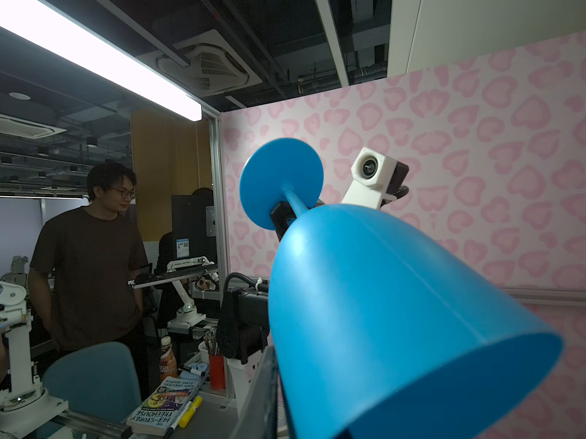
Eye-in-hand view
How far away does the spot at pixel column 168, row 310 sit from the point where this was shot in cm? Roughly 147.9 centimetres
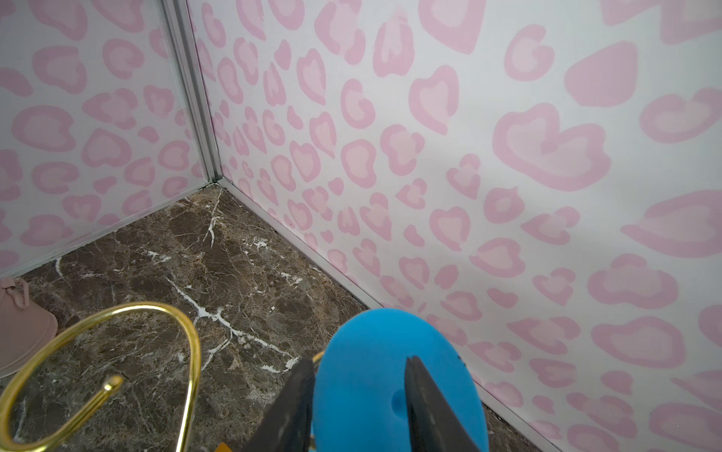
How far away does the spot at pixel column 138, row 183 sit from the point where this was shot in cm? Roughly 55.2 centimetres
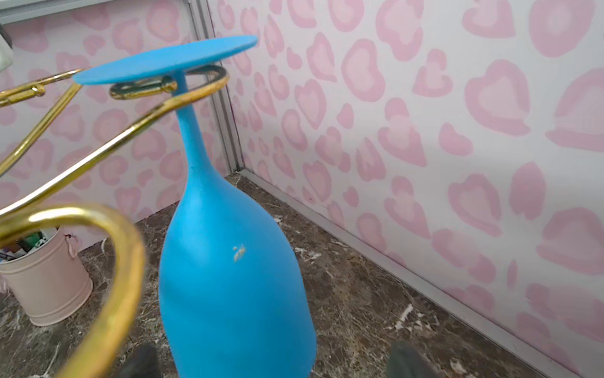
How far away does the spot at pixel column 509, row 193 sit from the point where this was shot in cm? Roughly 36.3 centimetres
